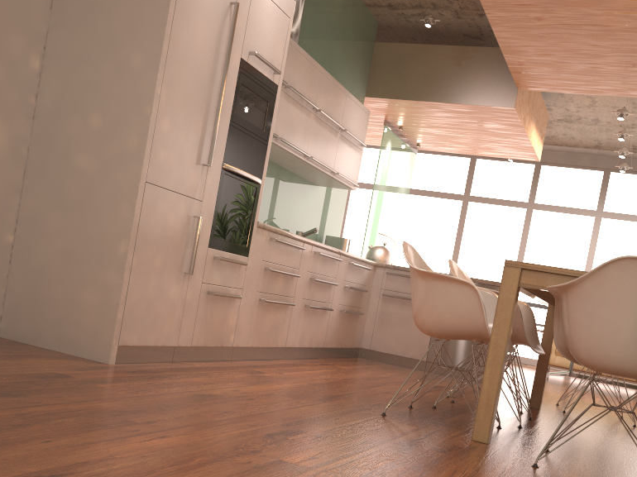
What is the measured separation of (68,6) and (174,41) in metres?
0.63

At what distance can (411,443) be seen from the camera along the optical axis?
2.80m

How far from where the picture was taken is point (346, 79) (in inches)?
289

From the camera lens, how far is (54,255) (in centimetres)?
374

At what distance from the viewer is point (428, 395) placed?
15.0ft

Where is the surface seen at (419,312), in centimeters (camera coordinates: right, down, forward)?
(48, 35, 347)

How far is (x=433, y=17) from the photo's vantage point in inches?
254

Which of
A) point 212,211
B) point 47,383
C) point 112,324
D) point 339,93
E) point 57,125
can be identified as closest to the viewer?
point 47,383

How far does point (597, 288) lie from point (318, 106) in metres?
3.63

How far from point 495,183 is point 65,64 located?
28.6 ft

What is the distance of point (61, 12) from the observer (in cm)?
391

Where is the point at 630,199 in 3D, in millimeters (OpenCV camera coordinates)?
(4609, -574, 10759)

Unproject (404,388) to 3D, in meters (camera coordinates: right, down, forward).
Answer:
(0.56, 0.99, 4.72)

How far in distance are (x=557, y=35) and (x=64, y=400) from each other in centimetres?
473

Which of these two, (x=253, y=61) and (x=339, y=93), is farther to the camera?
(x=339, y=93)

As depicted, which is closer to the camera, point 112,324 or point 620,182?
point 112,324

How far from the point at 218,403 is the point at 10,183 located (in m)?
1.71

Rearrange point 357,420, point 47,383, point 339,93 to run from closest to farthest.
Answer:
point 47,383 < point 357,420 < point 339,93

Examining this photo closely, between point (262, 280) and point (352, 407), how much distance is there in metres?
1.54

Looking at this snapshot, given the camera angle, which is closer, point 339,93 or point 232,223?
point 232,223

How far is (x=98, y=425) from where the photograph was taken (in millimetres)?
2213

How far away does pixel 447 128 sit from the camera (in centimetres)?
843

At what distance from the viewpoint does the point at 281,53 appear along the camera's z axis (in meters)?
4.68
